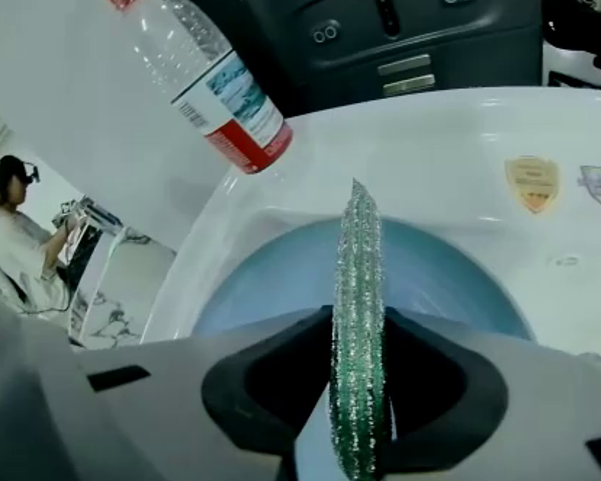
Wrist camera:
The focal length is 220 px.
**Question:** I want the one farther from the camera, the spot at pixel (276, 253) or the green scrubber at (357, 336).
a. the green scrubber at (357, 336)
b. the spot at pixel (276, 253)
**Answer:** b

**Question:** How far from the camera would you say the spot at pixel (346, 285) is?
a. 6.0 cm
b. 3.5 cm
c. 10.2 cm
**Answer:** c

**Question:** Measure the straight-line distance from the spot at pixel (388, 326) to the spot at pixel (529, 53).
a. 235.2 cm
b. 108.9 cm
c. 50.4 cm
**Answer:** c

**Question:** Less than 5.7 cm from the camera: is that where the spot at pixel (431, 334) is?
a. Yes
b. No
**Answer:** b

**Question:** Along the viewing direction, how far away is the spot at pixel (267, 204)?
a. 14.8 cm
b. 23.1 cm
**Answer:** b

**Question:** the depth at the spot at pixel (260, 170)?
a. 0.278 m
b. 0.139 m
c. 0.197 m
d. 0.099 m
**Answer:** c

